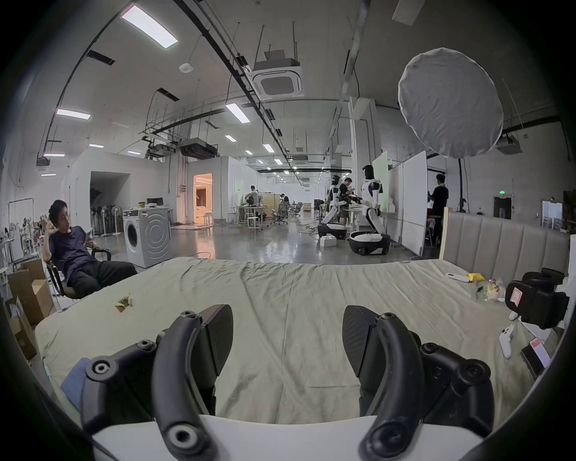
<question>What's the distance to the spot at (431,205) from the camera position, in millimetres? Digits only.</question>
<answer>3083</answer>
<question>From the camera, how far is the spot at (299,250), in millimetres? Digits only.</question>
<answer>3232</answer>
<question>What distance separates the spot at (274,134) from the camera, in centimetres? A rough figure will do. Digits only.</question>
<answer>644</answer>
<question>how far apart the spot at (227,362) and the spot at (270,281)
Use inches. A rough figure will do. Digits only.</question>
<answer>19</answer>
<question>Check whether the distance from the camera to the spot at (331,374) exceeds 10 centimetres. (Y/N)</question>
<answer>Y</answer>
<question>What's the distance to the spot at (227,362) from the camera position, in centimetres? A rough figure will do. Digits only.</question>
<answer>30</answer>
